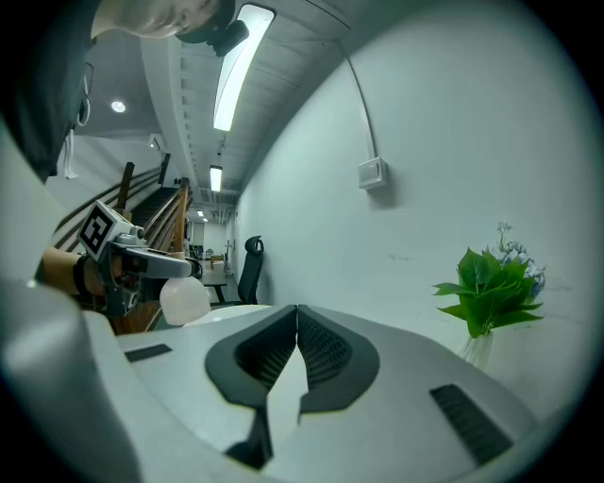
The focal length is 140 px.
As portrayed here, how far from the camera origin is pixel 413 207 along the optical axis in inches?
12.89

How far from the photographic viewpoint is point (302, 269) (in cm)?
80.3

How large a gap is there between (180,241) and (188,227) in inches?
46.68

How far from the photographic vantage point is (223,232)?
3702 millimetres

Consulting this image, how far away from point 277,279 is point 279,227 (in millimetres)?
411

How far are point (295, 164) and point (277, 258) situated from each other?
712mm

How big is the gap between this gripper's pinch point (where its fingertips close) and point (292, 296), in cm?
86.0

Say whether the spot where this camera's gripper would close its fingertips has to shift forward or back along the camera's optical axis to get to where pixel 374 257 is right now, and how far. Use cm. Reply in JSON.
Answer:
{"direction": "forward", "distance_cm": 32.7}

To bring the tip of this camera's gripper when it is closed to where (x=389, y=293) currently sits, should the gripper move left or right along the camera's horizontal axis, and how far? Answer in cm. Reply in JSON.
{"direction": "right", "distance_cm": 27.3}

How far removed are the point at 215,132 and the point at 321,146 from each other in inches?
73.19

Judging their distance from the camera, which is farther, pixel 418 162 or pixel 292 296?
pixel 292 296

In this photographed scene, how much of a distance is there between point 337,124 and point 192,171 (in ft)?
10.095

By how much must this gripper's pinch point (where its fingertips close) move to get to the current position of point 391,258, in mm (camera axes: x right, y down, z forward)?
(275, 5, 277)

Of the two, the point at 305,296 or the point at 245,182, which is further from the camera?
the point at 245,182

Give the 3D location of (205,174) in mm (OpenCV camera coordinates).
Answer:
(-2164, -1479, 2698)

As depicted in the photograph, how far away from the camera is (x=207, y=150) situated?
6.253ft

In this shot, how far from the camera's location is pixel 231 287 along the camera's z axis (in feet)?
10.220

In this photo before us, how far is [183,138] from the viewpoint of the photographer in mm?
1396

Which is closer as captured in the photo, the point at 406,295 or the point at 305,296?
the point at 406,295

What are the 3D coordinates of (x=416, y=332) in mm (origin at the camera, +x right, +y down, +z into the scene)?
(318, 257, 289)

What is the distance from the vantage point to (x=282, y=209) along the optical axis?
1063 millimetres

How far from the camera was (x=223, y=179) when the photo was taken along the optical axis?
302.5cm

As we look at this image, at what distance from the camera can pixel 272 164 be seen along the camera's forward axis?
133.5 cm

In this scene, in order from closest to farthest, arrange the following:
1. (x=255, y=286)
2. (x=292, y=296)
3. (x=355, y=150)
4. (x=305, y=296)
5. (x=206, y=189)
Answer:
(x=355, y=150)
(x=305, y=296)
(x=292, y=296)
(x=255, y=286)
(x=206, y=189)

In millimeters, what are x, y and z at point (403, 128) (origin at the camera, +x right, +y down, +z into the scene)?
(319, -347, 322)

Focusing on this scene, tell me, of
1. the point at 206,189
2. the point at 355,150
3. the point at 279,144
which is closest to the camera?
the point at 355,150

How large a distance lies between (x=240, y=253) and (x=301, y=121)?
99.79 inches
